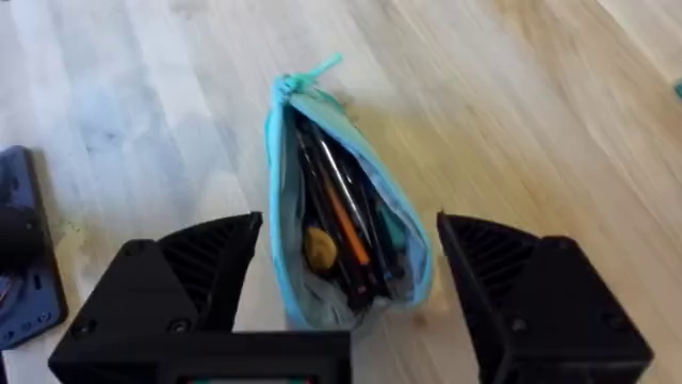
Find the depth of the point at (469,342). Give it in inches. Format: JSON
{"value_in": 12.8}
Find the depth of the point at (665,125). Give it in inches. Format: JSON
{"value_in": 14.1}
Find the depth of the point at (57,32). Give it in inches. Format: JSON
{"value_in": 18.6}
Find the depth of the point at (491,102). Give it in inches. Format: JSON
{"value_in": 15.0}
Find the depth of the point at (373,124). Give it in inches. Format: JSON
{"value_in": 15.4}
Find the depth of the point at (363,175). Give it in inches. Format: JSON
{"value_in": 13.4}
